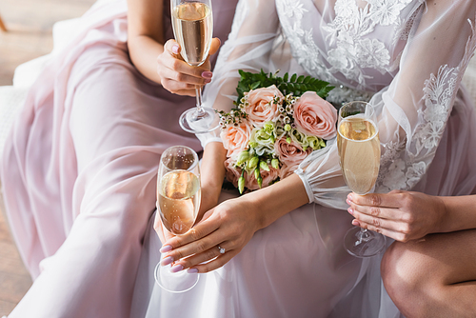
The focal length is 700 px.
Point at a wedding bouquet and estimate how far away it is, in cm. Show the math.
Location: (274, 127)
Edges: (227, 178), (318, 79)
Size in pixels = √((318 - 227)² + (178 - 79)²) = 134 px
Actual size ≈ 19.8 cm
Depth = focal length × actual size / size in pixels = 700 × 19.8 / 134 = 103.4 cm
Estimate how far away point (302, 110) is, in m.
1.011
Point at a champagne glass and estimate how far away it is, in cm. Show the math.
Location: (360, 168)
Edges: (356, 102), (366, 256)
Size in pixels = √((366 - 356)² + (256 - 102)²) = 154 px
Actual size ≈ 20.2 cm
Depth = focal length × actual size / size in pixels = 700 × 20.2 / 154 = 91.8 cm
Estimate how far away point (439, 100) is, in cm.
99.9
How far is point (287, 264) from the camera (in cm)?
101.9
